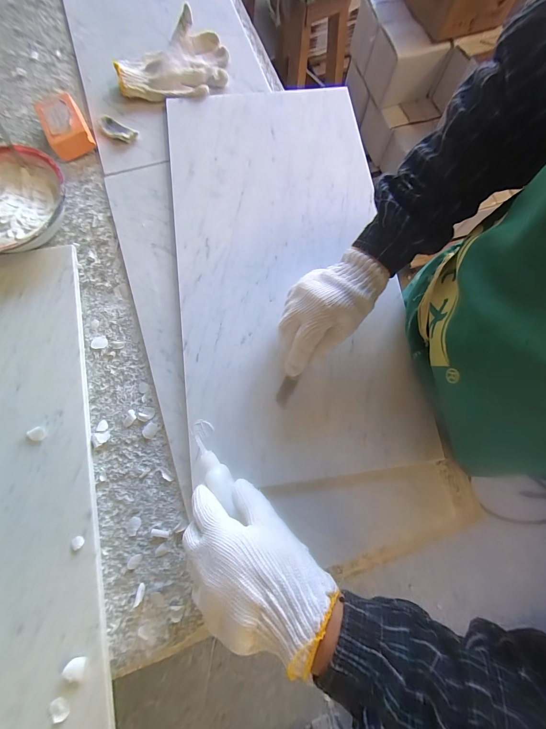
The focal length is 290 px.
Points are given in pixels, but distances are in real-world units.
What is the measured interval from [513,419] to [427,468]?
0.639 feet

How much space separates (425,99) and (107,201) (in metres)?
1.33

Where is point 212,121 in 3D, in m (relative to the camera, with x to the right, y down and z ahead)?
(-0.094, -0.382, 0.451)

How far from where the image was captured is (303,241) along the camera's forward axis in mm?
415

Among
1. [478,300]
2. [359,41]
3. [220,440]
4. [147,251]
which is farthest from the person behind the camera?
[359,41]

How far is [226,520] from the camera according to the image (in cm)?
24.9

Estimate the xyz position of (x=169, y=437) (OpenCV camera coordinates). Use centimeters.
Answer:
(-12.9, 9.1, 35.6)

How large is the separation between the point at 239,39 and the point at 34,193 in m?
0.45

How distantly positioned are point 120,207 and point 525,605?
1625 millimetres

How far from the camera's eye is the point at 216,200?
42.7 cm

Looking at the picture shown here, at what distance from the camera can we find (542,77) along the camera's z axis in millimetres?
208

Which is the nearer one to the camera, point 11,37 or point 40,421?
point 40,421

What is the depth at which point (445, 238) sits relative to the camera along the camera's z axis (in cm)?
30.2

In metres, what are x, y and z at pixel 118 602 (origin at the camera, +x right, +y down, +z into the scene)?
(-0.171, 0.263, 0.318)

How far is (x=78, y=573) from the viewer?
312 millimetres

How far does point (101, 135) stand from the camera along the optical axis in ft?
1.46

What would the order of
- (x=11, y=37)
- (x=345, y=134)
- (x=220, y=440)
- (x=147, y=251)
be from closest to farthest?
(x=220, y=440) → (x=147, y=251) → (x=345, y=134) → (x=11, y=37)

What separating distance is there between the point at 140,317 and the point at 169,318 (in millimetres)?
40

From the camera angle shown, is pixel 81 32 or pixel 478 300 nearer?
pixel 478 300

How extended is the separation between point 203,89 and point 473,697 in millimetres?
739

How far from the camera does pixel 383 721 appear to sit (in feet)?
0.56

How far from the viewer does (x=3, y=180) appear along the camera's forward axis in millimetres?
402

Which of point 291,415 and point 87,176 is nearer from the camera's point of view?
point 291,415
